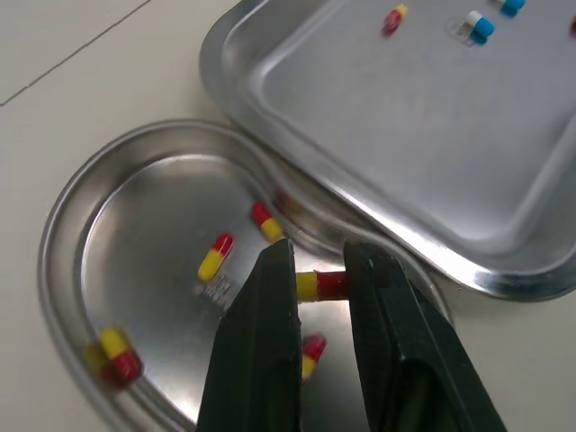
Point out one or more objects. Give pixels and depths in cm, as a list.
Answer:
- red-yellow capsule (321, 284): 9.2 cm

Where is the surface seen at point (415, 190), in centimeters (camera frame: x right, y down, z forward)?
(6.6, -1.4, 18.7)

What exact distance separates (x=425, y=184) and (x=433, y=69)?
0.081 m

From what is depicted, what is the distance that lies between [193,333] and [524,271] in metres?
0.146

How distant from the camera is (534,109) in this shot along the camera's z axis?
0.203m

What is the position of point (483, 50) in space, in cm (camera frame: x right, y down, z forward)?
(12.3, -10.5, 22.3)

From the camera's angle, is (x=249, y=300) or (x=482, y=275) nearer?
(x=249, y=300)

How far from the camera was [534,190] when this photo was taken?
0.181m

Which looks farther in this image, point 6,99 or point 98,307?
point 6,99

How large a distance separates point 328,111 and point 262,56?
0.182ft

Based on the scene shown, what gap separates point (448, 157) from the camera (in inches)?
7.62

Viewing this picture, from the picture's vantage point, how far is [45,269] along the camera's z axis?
0.488 feet

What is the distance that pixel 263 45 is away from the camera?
0.703 feet

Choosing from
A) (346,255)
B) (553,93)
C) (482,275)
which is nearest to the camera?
(346,255)

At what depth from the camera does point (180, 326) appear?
0.163m

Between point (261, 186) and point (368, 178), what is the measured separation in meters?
0.056

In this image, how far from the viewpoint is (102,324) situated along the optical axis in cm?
15.3

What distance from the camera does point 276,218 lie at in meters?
0.176
